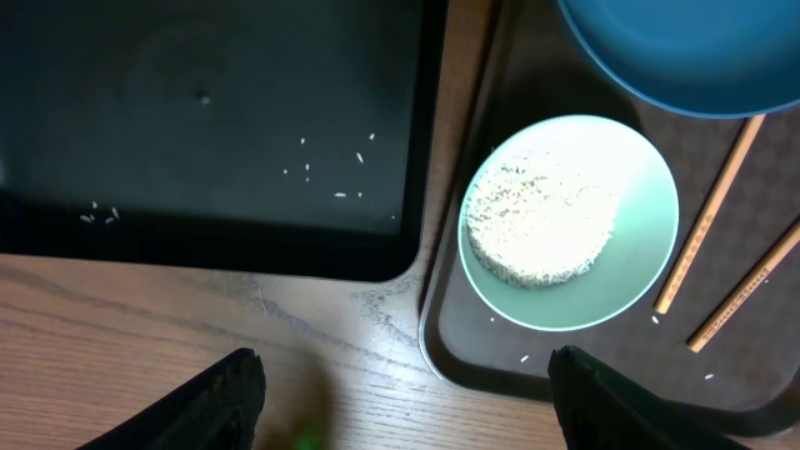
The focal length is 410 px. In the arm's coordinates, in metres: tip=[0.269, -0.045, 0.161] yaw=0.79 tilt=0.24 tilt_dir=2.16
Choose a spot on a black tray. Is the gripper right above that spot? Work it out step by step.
Black tray: at (168, 94)
Spot straight below the gripper: (388, 219)
Gap right in the picture ~ -0.130 m
Gap up in the picture ~ 0.075 m
Picture right, in the arm's axes = (cos(yaw), sin(yaw)) = (cos(0.79), sin(0.79)) = (0.704, 0.710)
Picture up, in the arm's axes = (-sin(yaw), cos(yaw)) = (-0.710, 0.704)
Move = gap right * picture right + gap up * picture up = -0.130 * (0.704, 0.710) + 0.075 * (-0.710, 0.704) = (-0.145, -0.040) m
Goal = tip + move = (0.269, -0.045) + (-0.145, -0.040) = (0.124, -0.085) m
Distance to move = sqrt((-0.145)**2 + (-0.040)**2) = 0.150 m
Lined up (within 0.02 m)? 0.150 >= 0.02, so no
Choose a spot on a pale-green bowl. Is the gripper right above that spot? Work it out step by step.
Pale-green bowl: at (565, 306)
Spot straight below the gripper: (388, 219)
Gap right in the picture ~ 0.108 m
Gap up in the picture ~ -0.048 m
Picture right, in the arm's axes = (cos(yaw), sin(yaw)) = (cos(0.79), sin(0.79)) = (0.704, 0.710)
Picture up, in the arm's axes = (-sin(yaw), cos(yaw)) = (-0.710, 0.704)
Move = gap right * picture right + gap up * picture up = 0.108 * (0.704, 0.710) + (-0.048) * (-0.710, 0.704) = (0.110, 0.043) m
Goal = tip + move = (0.269, -0.045) + (0.110, 0.043) = (0.379, -0.002) m
Distance to move = sqrt(0.110**2 + 0.043**2) = 0.118 m
Lined up (within 0.02 m)? 0.118 >= 0.02, so no
